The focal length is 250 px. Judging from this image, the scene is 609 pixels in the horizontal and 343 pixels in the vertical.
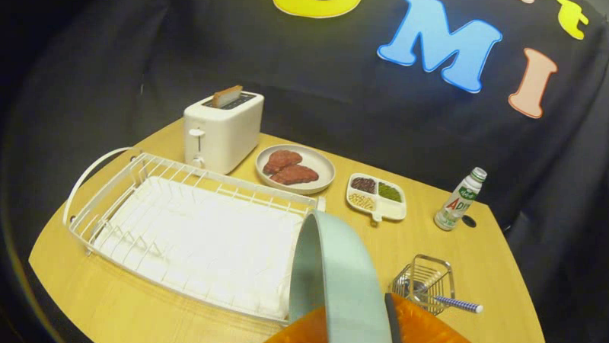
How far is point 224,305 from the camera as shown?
0.28m

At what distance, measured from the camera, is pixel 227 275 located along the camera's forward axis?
1.157 ft

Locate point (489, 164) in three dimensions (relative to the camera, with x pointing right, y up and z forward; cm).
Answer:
(65.9, 5.0, 72.7)

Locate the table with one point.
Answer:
[127,327]

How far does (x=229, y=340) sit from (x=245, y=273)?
133 mm

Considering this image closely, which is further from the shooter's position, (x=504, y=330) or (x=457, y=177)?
(x=457, y=177)

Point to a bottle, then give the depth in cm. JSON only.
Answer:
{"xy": [460, 199], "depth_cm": 50.1}

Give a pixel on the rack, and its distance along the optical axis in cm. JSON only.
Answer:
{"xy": [181, 232], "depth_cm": 41.1}

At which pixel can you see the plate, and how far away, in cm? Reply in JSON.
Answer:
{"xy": [342, 296], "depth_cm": 8.5}

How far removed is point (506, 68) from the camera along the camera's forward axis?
560mm

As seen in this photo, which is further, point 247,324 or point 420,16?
point 420,16

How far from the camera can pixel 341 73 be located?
0.70 meters

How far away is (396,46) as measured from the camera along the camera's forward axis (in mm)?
628

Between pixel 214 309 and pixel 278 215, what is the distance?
0.25 metres

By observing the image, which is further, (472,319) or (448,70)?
(448,70)

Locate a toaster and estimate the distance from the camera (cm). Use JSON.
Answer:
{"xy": [223, 129], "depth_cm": 50.2}

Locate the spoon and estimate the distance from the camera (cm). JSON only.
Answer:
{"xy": [454, 303], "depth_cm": 23.4}

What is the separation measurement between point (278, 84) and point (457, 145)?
0.64 m

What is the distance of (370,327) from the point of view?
72mm

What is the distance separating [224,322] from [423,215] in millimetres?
573

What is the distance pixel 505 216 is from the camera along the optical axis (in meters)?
0.80

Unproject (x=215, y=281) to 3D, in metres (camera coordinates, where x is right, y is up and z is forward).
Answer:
(-0.151, -0.184, 0.337)

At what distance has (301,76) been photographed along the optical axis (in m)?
0.73
